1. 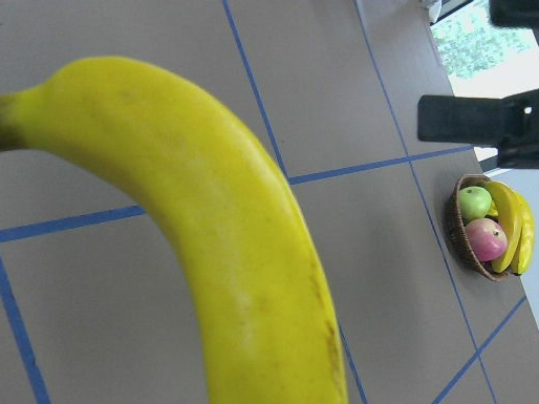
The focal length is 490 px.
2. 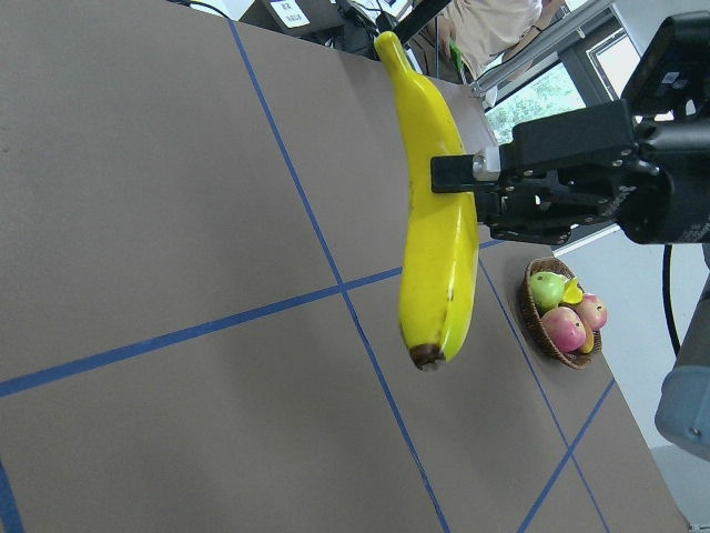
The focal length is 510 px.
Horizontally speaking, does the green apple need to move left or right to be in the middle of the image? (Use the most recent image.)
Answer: left
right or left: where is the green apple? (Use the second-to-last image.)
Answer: right
